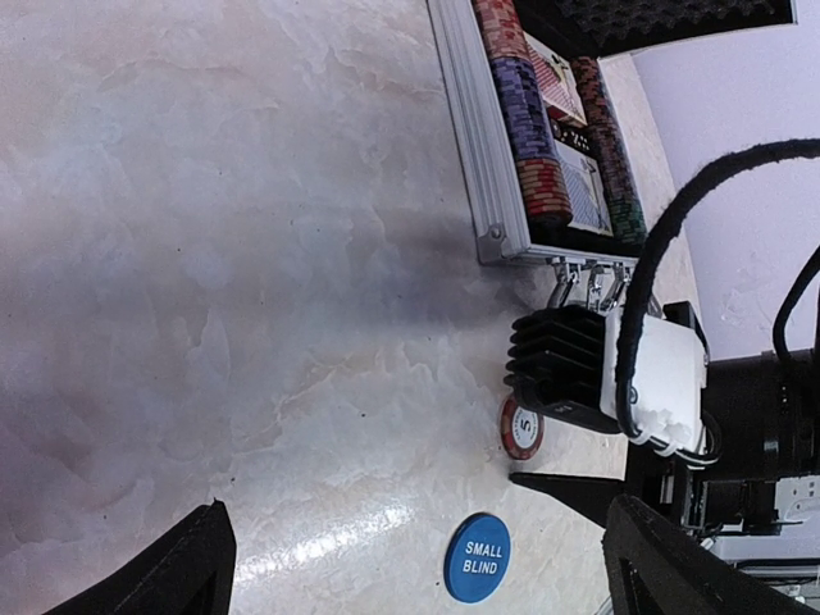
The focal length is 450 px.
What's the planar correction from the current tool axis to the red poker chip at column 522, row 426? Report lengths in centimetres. right 6.2 centimeters, down 8.1 centimeters
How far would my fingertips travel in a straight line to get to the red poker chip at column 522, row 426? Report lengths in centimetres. 16.5 centimeters
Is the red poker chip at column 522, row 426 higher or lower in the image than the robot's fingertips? higher
